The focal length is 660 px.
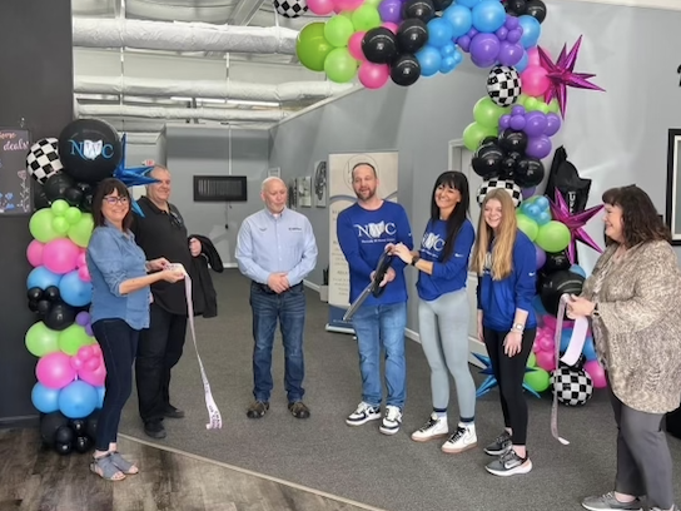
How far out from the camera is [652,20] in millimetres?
5157

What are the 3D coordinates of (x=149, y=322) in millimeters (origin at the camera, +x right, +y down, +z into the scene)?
(-1043, 366, 3549)

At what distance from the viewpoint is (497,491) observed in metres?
3.27

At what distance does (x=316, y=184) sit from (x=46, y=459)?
667cm

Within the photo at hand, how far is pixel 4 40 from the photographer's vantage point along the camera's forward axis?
3.77 m

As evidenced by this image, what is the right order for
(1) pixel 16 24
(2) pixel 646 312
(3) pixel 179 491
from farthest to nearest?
(1) pixel 16 24
(3) pixel 179 491
(2) pixel 646 312

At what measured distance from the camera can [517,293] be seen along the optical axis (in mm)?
3303

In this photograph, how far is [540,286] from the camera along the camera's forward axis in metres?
4.46

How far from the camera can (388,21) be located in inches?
162

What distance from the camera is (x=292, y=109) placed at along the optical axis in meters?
11.5

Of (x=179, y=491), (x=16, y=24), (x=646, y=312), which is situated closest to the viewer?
(x=646, y=312)

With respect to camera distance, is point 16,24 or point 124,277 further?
point 16,24

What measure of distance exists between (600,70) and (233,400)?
3.68 metres

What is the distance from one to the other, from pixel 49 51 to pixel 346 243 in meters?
2.13

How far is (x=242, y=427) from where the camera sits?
13.4 feet

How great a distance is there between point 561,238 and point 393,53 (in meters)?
1.60

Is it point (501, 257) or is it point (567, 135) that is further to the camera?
point (567, 135)

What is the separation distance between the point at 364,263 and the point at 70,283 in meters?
1.67

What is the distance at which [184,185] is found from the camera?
1246 cm

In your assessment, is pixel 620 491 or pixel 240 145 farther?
pixel 240 145

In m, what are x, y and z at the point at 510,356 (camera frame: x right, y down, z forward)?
(0.84, 0.50, 3.31)

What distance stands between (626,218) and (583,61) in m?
2.68

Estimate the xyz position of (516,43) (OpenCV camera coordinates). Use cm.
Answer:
(113, -137, 425)
